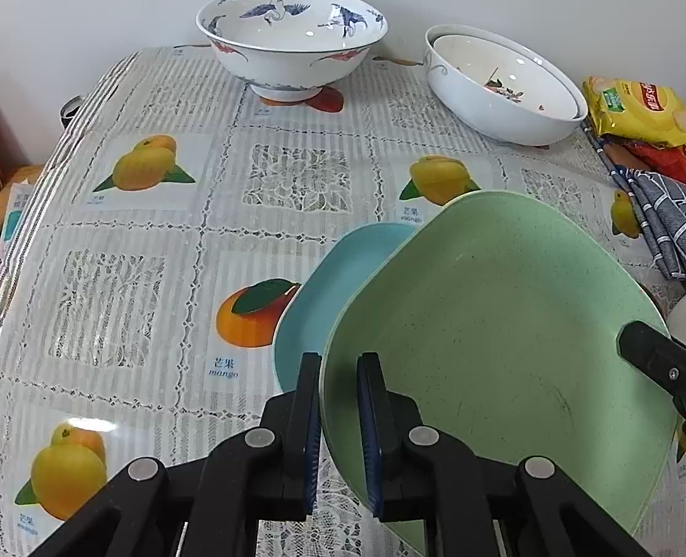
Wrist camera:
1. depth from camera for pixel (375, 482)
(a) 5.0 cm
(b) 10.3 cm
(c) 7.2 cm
c
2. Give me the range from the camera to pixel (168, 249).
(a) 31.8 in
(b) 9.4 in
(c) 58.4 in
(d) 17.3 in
b
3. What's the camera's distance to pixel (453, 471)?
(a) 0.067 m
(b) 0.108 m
a
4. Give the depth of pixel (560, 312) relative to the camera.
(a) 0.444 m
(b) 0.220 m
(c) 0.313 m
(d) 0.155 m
d
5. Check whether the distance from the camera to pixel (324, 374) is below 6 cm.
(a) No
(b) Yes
a
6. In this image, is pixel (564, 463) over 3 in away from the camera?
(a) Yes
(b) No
a
